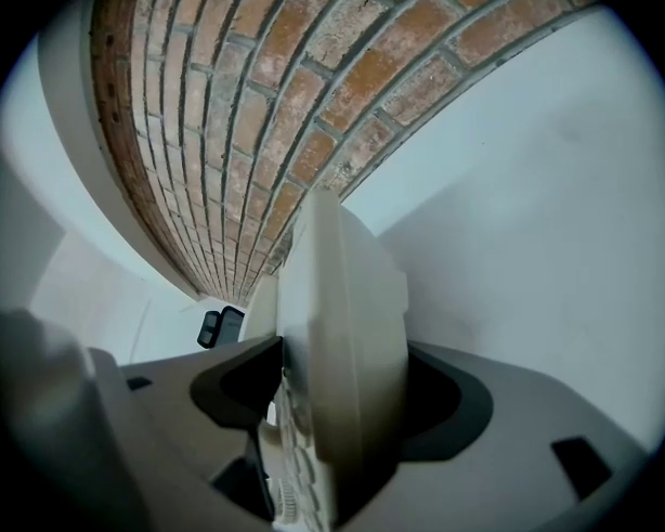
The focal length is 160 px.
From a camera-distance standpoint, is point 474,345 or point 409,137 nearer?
point 474,345

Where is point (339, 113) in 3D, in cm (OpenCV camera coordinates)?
(0.8, -21.0, 17.5)

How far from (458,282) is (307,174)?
0.286 meters

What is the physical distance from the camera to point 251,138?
219mm

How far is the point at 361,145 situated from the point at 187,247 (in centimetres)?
90.4

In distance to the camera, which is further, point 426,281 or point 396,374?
point 426,281

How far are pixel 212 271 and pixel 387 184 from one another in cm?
110.4

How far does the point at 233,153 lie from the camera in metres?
0.245

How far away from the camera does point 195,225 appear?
487 millimetres

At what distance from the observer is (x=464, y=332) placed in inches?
3.83

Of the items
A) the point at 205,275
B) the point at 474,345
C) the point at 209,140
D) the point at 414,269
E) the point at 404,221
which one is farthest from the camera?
the point at 205,275

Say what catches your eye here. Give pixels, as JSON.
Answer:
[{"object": "telephone", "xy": [343, 346]}]

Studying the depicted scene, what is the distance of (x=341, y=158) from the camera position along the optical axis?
0.779 ft

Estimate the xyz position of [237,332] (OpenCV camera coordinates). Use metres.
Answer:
(-0.880, 0.618, 1.359)

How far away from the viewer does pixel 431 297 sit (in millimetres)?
128

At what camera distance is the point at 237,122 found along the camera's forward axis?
194 mm

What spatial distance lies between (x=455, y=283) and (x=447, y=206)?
72 millimetres

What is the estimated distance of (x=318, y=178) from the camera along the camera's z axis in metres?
0.278
